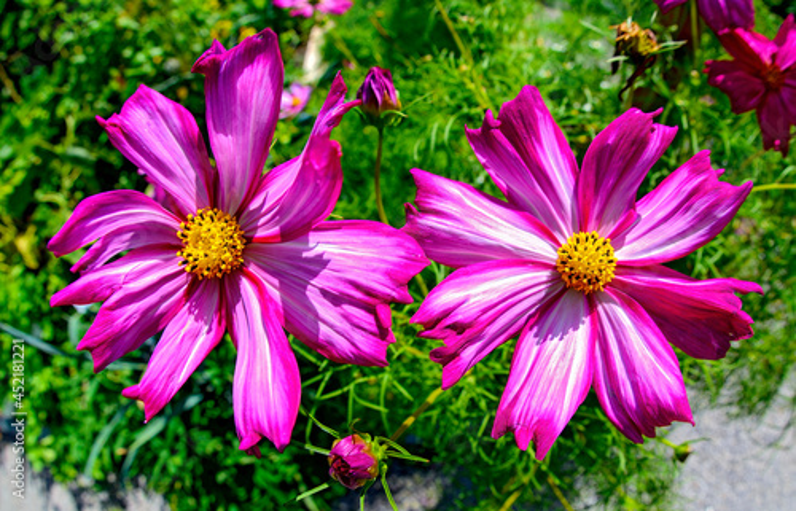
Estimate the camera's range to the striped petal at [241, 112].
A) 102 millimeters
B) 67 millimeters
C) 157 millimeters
C
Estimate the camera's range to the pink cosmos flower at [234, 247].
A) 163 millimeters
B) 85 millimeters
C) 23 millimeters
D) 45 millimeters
A
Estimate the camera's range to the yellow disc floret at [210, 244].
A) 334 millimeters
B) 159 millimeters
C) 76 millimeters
B
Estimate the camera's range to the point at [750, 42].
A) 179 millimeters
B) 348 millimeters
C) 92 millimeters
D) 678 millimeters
A
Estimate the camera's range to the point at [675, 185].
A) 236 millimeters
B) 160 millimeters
B
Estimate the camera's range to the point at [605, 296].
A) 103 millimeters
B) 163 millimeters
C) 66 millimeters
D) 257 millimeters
B
